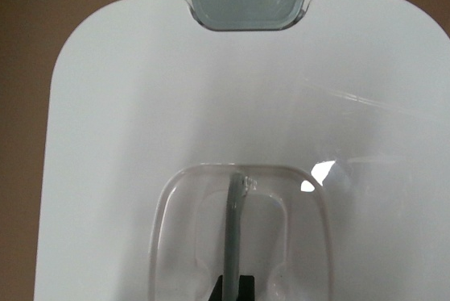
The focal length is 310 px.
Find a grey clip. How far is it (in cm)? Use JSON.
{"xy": [227, 3], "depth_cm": 16.4}
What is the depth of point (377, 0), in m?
0.16
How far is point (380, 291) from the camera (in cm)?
16.1
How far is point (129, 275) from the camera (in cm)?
16.7
